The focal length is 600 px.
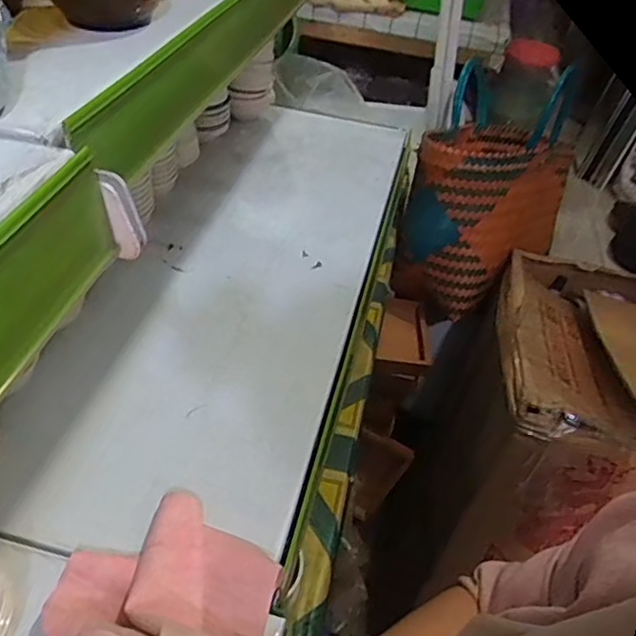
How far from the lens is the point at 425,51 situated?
1.990 m

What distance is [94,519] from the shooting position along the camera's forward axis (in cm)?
49.2

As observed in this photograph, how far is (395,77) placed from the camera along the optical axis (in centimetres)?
218.5

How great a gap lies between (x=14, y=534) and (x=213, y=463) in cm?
16.6

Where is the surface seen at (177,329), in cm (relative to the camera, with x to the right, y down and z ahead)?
(-15.5, 1.3, 66.0)

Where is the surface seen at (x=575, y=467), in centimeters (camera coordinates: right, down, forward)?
(34.6, 20.2, 80.6)

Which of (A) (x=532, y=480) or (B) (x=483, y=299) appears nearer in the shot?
(A) (x=532, y=480)

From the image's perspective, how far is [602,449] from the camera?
0.787m

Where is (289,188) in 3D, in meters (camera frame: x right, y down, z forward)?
(-0.042, -0.192, 0.887)

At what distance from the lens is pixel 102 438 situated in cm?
54.5

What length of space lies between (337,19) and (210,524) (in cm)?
200.2

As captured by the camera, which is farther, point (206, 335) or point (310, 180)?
point (310, 180)

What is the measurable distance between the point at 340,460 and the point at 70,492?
1.025 feet

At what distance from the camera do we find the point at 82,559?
0.452 meters

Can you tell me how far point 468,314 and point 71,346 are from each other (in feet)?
2.213

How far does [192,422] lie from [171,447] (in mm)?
32

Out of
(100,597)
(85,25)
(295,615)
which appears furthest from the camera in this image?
(295,615)

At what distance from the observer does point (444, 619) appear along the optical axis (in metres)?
0.428

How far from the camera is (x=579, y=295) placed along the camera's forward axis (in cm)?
108.7

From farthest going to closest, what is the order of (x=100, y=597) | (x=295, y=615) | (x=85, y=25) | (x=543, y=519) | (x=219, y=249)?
(x=543, y=519) > (x=219, y=249) > (x=295, y=615) > (x=100, y=597) > (x=85, y=25)

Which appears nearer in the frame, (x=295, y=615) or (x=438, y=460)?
(x=295, y=615)

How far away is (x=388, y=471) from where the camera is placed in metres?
1.093

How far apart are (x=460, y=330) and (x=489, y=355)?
0.062m
